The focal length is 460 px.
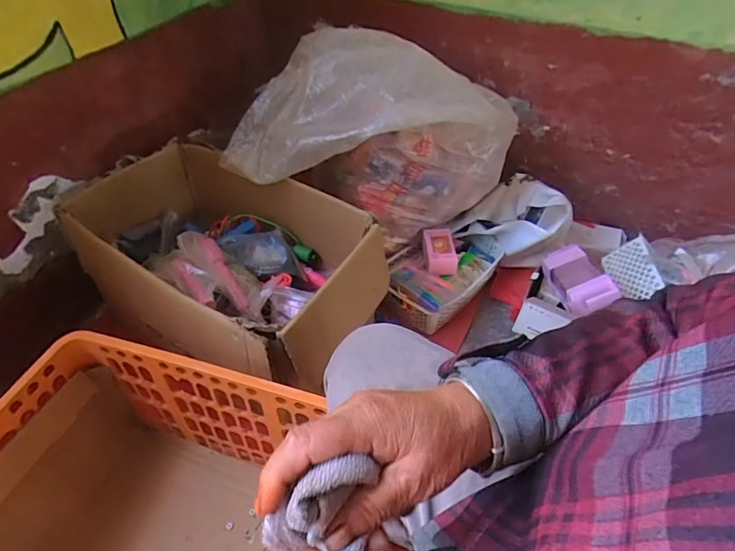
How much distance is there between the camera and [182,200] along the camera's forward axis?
3.657 feet

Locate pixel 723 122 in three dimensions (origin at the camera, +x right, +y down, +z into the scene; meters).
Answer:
(0.739, -0.317, 0.954)

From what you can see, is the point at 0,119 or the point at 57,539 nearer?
the point at 57,539

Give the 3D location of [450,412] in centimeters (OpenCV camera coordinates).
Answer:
(4.7, 7.9, 26.4)

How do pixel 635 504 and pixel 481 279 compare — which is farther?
pixel 481 279

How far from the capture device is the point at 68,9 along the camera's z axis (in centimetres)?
86.2

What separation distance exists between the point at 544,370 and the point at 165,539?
28.59 inches

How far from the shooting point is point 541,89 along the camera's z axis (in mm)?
1085

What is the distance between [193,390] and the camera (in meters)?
0.689

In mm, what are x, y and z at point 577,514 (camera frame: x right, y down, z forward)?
(104, 118, 228)

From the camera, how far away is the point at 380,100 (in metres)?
0.873

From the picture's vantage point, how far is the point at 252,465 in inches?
32.09

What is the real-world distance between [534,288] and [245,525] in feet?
2.381

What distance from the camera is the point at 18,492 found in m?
0.701

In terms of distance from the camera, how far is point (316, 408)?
602 millimetres

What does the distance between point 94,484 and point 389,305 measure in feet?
2.085

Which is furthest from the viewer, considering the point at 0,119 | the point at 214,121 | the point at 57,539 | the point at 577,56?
the point at 214,121

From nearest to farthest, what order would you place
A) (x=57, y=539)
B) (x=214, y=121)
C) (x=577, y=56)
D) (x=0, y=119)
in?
(x=57, y=539) < (x=0, y=119) < (x=577, y=56) < (x=214, y=121)

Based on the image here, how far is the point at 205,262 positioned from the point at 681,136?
103.7 cm

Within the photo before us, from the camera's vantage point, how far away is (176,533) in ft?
2.457

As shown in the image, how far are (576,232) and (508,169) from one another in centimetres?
24.6

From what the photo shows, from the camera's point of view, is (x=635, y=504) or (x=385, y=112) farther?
(x=385, y=112)

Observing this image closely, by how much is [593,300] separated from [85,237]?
941 mm
